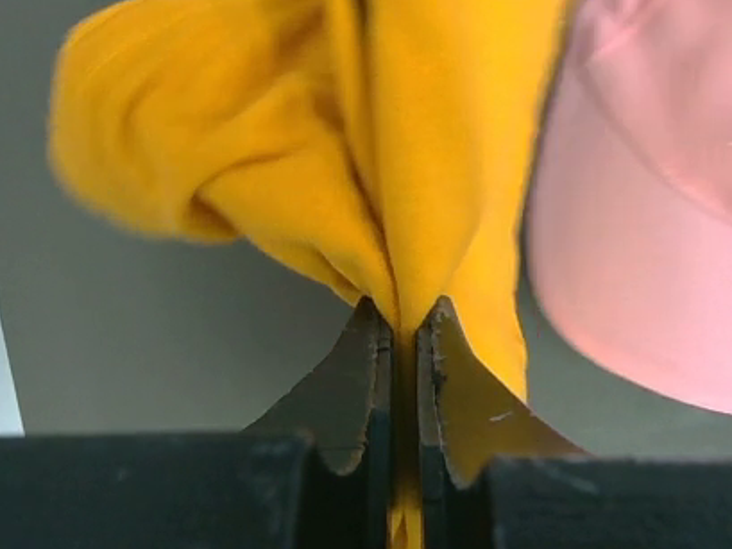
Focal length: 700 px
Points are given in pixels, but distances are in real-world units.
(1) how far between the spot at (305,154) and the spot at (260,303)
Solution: It's about 20.0 cm.
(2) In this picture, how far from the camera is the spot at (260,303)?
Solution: 33.0 cm from the camera.
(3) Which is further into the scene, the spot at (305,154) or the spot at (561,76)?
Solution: The spot at (561,76).
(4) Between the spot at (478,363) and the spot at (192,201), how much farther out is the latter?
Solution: 4.5 cm more distance.
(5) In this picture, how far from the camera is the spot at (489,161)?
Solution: Looks like 13.7 cm.
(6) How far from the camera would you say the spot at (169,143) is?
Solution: The spot at (169,143) sits about 14.5 cm away.
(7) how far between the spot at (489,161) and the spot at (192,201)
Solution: Estimated: 6.3 cm.
